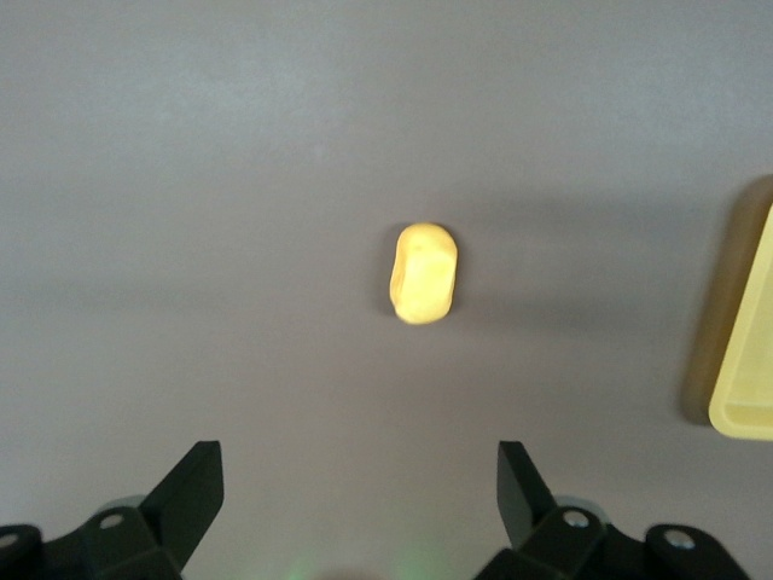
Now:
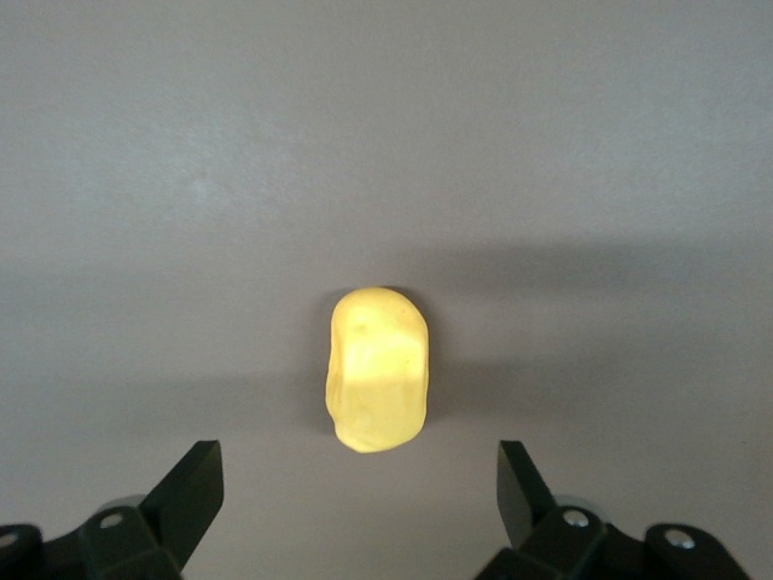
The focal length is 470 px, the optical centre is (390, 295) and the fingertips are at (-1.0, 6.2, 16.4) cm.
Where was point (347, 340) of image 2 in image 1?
[408, 255]
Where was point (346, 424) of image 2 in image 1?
[403, 305]
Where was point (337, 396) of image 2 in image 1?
[399, 288]
